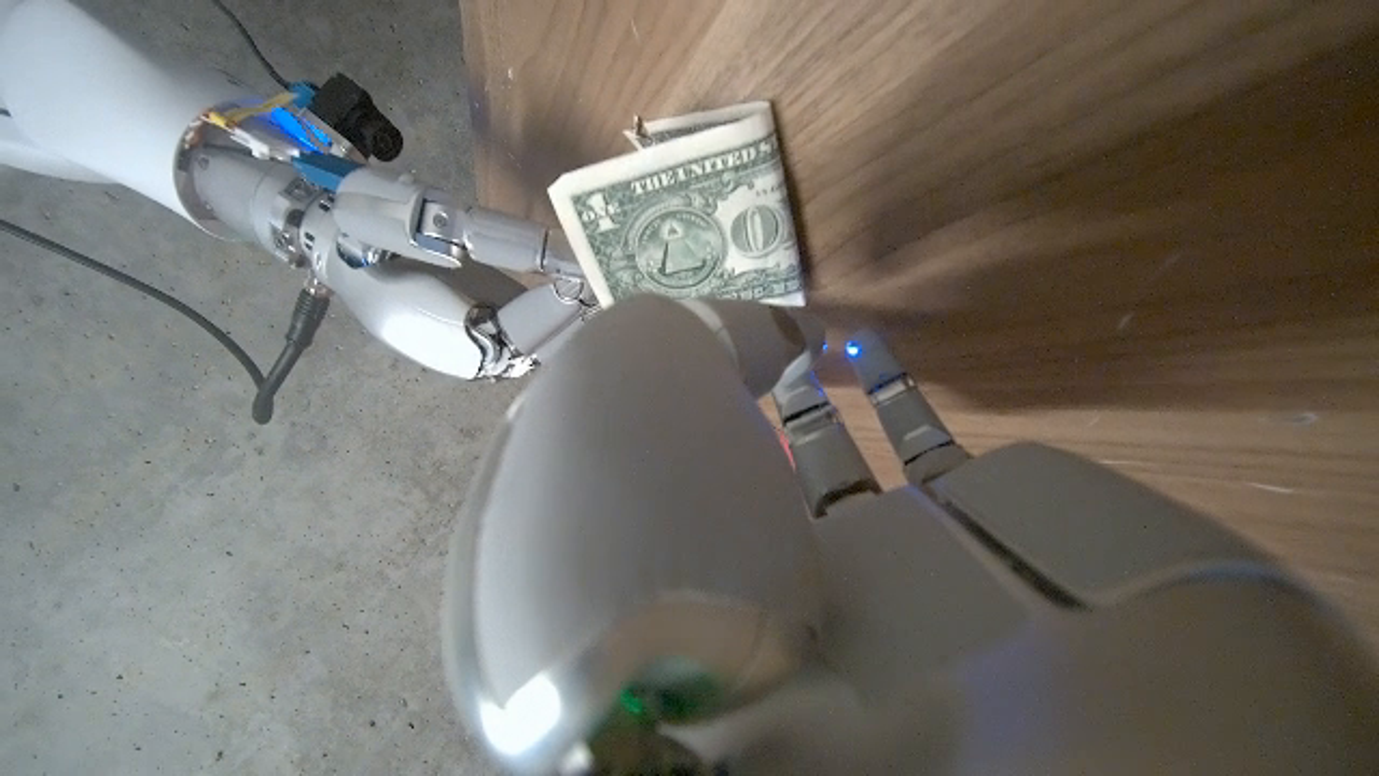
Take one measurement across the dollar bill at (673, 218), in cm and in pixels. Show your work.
Real size ≈ 7.7 cm
Endpoints: (567, 234), (786, 202)
Apparent size = √((786 − 567)² + (234 − 202)²) = 221 px
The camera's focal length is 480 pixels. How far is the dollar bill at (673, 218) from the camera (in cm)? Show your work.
Depth = focal length × real size ÷ apparent size = 480 × 7.7 ÷ 221 = 16.7 cm
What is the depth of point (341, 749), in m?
0.769
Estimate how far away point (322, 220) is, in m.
0.265
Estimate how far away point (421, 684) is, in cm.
80.9
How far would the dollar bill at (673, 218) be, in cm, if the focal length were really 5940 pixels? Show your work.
Depth = focal length × real size ÷ apparent size = 5940 × 7.7 ÷ 221 = 207.0 cm
